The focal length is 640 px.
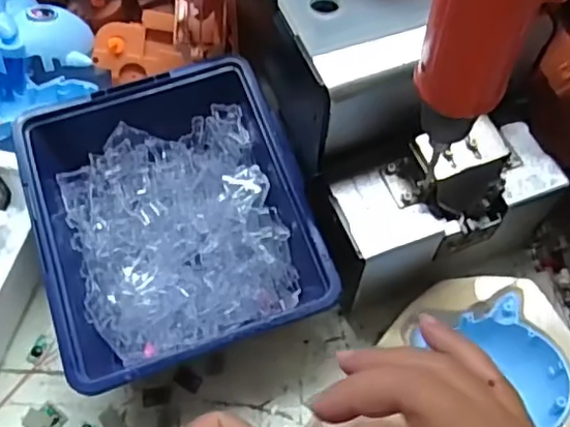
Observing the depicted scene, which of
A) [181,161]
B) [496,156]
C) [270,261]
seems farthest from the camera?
[181,161]

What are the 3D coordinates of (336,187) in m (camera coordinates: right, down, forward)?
(0.027, -0.014, 0.335)

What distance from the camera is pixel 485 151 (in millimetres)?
323

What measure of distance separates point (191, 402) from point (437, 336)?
148 mm

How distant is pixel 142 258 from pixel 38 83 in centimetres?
15.3

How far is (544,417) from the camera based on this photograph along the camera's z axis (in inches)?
12.62

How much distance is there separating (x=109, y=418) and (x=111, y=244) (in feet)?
0.316

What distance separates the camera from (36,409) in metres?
0.359

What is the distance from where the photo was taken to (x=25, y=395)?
36.3cm

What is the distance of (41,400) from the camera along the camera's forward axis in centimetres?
36.2

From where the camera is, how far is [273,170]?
368 millimetres

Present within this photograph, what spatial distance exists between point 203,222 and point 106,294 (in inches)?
2.76

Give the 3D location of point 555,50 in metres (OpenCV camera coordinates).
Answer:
(0.141, -0.086, 0.331)

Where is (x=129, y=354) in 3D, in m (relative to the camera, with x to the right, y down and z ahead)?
(-0.086, 0.077, 0.355)

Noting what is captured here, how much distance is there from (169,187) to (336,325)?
0.131m

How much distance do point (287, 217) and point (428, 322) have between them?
106 millimetres

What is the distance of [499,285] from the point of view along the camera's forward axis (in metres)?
0.343

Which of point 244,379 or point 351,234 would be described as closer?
point 351,234

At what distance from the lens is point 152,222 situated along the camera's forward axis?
1.261 feet

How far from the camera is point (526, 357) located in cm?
32.8

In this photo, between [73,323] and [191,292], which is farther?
[191,292]

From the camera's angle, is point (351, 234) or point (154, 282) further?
point (154, 282)

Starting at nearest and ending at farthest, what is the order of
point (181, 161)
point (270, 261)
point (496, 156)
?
point (496, 156) < point (270, 261) < point (181, 161)
